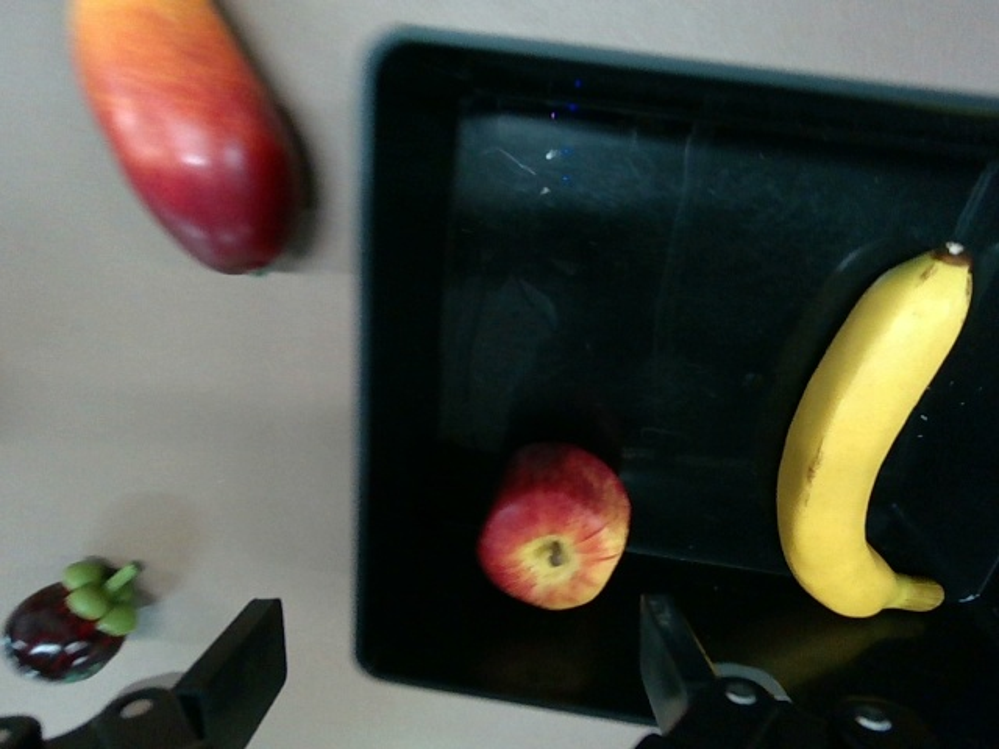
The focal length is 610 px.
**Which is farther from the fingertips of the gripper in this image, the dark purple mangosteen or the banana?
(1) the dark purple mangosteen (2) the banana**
(1)

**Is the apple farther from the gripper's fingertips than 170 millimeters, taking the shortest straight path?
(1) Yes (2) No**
(2)

